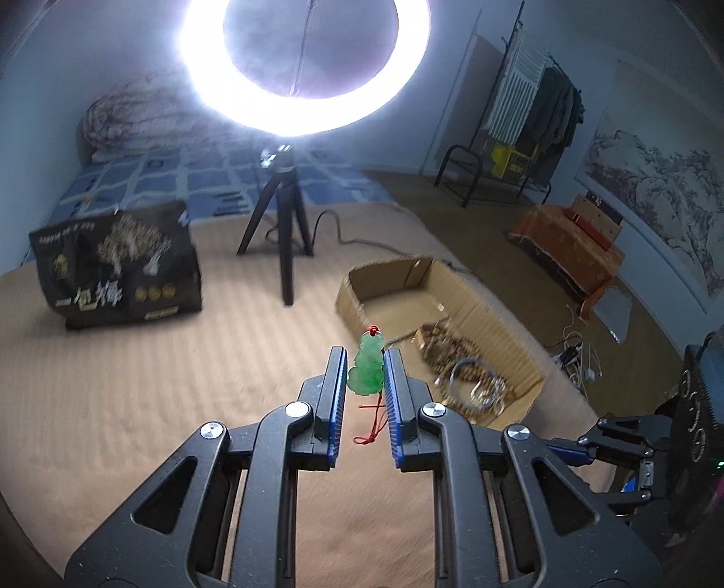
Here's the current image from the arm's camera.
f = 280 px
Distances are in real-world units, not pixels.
Point <477, 117> and point <578, 178> sit about 151.9 centimeters from each other.
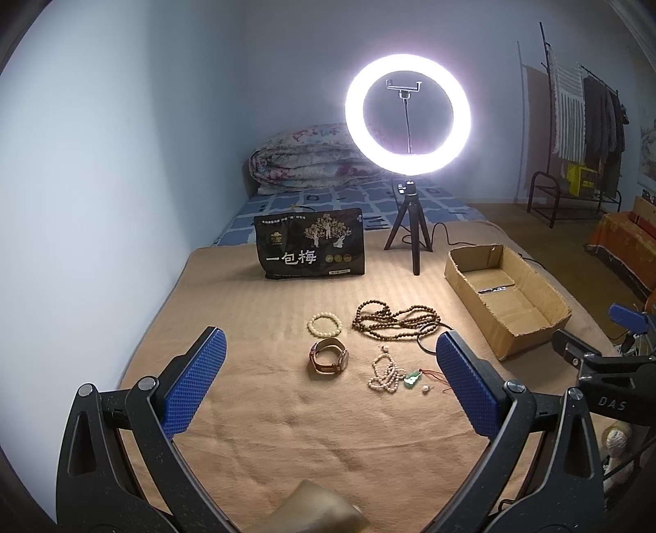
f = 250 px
Point <285, 109> and point <408, 172> sit about 131.2 centimeters from each other.
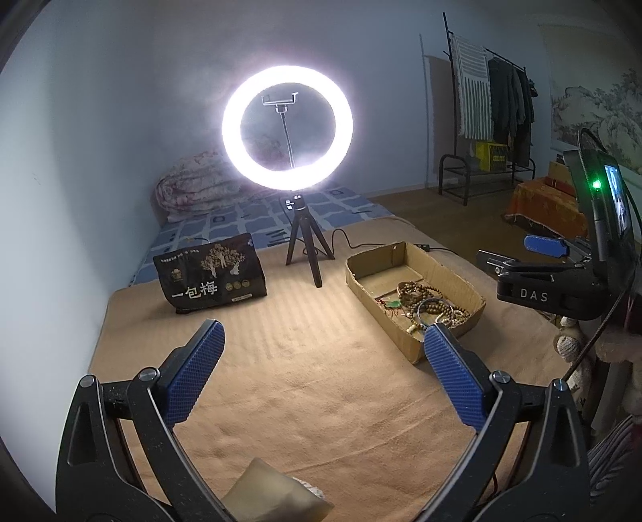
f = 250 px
Point <380, 81> and point <332, 111> sit about 164.4 centimeters from each other.
